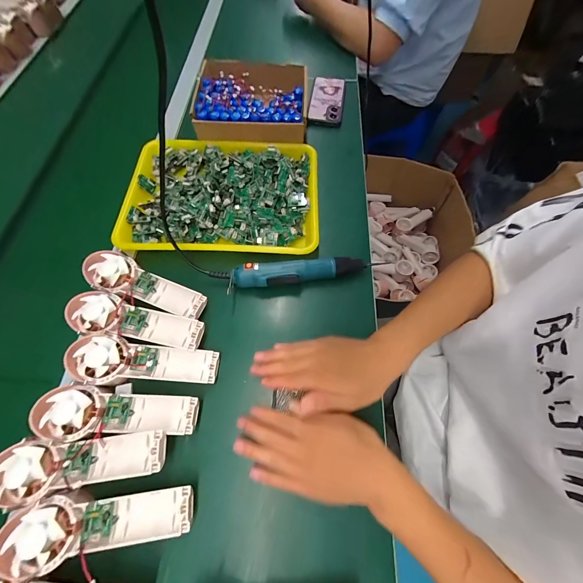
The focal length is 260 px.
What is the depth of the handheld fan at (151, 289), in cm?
37.3
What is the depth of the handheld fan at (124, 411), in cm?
30.8
